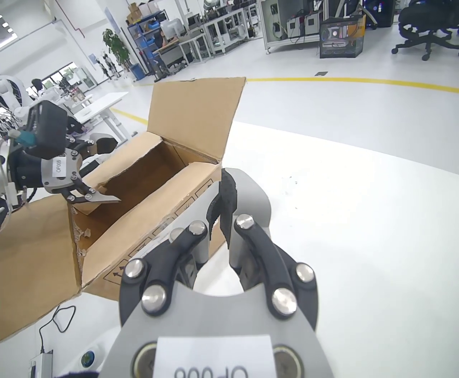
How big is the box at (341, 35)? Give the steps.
True size ≈ 50.5 cm
Edges: (320, 36), (363, 35)
Size in the image = sqrt((363 - 320)^2 + (36 - 35)^2) = 43 px
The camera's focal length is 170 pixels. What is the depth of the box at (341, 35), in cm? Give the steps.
Distance from the camera = focal length * true size / size in the image = 170 * 50.5 / 43 = 199.7 cm
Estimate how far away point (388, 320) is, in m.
0.19
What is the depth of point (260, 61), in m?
2.99
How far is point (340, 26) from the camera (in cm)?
187.0
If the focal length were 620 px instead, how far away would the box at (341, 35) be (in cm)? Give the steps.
Distance from the camera = focal length * true size / size in the image = 620 * 50.5 / 43 = 728.1 cm
